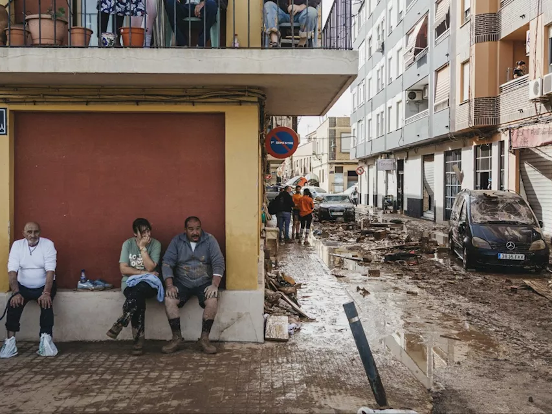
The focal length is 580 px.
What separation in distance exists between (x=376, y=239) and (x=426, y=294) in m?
10.4

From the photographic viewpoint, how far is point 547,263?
1303 cm

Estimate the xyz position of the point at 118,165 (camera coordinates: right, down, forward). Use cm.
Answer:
(-203, -54, 758)

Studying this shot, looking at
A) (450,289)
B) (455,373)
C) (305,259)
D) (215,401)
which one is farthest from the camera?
(305,259)

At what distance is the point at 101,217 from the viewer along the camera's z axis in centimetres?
757

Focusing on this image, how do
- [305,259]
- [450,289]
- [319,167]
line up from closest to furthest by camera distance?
[450,289]
[305,259]
[319,167]

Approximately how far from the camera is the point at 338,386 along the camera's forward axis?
5627 millimetres

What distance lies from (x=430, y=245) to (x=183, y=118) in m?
12.7

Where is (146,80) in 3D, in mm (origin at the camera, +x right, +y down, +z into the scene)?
(-1562, -1530, 7087)

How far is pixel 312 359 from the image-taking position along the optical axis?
6.55m

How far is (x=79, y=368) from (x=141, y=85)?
11.3 ft

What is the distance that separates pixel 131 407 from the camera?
507 cm

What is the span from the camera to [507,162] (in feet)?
70.8

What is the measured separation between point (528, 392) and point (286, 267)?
8.98 meters

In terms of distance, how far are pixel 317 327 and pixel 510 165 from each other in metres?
15.8

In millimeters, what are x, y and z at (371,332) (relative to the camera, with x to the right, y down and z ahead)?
(1336, 1766, 8116)

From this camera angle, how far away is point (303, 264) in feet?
48.4

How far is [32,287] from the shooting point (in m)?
6.93

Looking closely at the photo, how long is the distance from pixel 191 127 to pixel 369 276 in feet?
22.6

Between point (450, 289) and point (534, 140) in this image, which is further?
point (534, 140)

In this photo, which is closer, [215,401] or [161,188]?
[215,401]

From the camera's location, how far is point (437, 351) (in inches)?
283

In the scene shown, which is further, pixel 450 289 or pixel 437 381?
pixel 450 289
